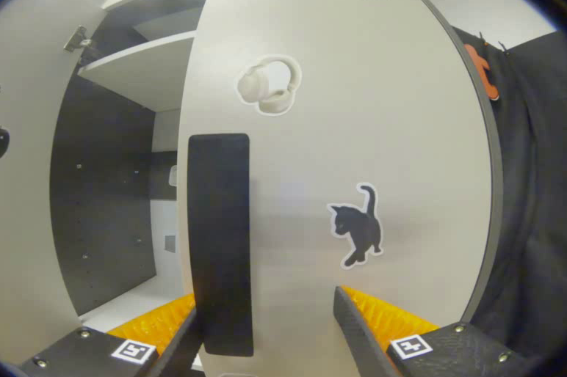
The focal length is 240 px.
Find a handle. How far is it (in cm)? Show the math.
Position in the image: (219, 240)
Opposite edges: (189, 246), (250, 244)
Size in pixels = sqrt((250 - 189)^2 + (246 - 244)^2) = 61 px
Actual size ≈ 3.2 cm
Distance = focal length * actual size / size in pixels = 240 * 3.2 / 61 = 12.6 cm
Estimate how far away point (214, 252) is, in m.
0.117
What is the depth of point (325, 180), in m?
0.144
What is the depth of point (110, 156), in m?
0.351
